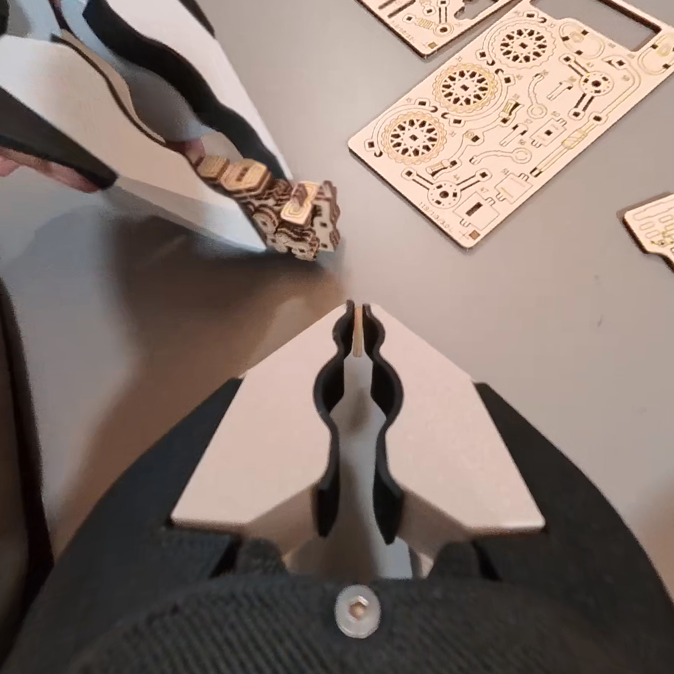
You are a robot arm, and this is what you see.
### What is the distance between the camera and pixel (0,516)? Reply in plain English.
Seen from the camera, pixel (0,516) lies at a depth of 174 mm.

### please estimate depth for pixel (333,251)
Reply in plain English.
Pixel (333,251) lies at roughly 186 mm from the camera.

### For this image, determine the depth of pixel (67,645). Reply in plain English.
In camera coordinates, pixel (67,645) has a depth of 52 mm.

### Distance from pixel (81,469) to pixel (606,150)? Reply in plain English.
Straight-line distance, pixel (606,150) to pixel (81,469): 292 mm.

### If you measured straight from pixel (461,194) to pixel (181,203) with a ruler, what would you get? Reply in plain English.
The Euclidean distance from pixel (461,194) to pixel (181,203) measures 127 mm.

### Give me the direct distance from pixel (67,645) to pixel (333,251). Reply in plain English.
The straight-line distance between pixel (67,645) and pixel (333,251) is 160 mm.

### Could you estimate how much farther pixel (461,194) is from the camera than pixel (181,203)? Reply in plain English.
How much farther pixel (461,194) is than pixel (181,203) from the camera: 38 mm.

